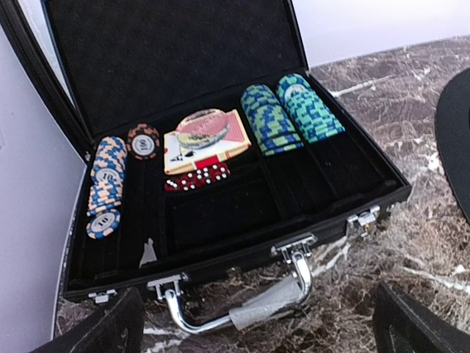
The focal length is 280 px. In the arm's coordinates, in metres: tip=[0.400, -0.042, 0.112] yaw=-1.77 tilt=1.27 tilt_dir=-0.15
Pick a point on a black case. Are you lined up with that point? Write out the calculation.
Black case: pixel (162, 37)
Going straight down, the gripper lands at: (286, 349)
Offset right in the image ≈ -0.104 m
Offset up in the image ≈ 0.290 m
Image right, in the arm's axes = (cos(yaw), sin(yaw)) = (cos(-1.77), sin(-1.77)) = (-0.198, -0.980)
Image up, in the arm's axes = (-sin(yaw), cos(yaw)) = (0.980, -0.198)
Move = offset right × image right + offset up × image up = -0.104 × (-0.198, -0.980) + 0.290 × (0.980, -0.198) = (0.305, 0.044) m
Goal = tip + move = (0.400, -0.042) + (0.305, 0.044) = (0.705, 0.002) m
Distance to move = √(0.305² + 0.044²) = 0.308 m
Lined up (within 0.02 m)? 0.308 ≥ 0.02, so no
